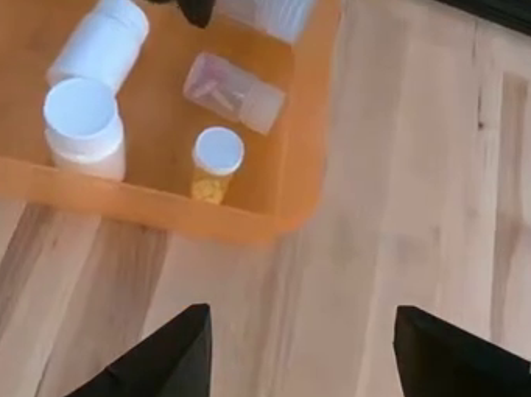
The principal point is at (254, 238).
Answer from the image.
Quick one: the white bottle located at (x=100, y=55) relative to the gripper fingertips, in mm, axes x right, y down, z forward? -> (-105, -126, 185)
